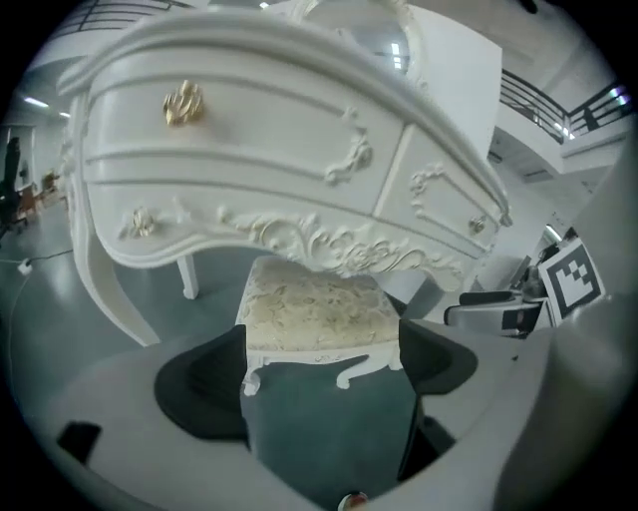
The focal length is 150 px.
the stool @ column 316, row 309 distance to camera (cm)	28.2
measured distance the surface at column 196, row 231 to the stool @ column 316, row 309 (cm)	23.6
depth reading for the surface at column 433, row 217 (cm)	18.9
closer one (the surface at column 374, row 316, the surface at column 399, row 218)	surface at column 399, row 218
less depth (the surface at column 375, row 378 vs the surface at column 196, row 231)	surface at column 196, row 231
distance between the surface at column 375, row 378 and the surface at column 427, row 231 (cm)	70.2
